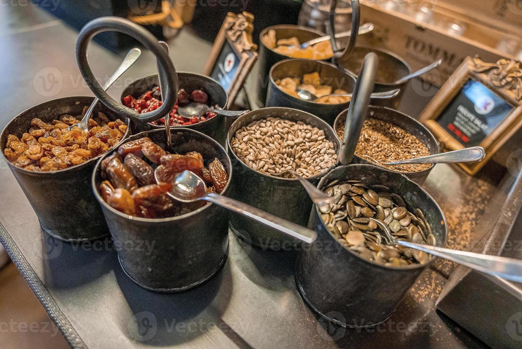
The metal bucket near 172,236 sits 36.4 centimeters from the camera.
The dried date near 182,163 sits 39.9 centimeters from the camera.
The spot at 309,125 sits 51.2 centimeters from the camera.
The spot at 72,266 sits 44.2 centimeters from the camera.
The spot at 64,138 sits 43.4 centimeters from the camera.
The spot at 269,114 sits 51.6 centimeters from the camera.
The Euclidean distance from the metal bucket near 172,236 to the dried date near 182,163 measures 7.5 centimeters.
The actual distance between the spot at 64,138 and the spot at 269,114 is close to 23.5 centimeters.
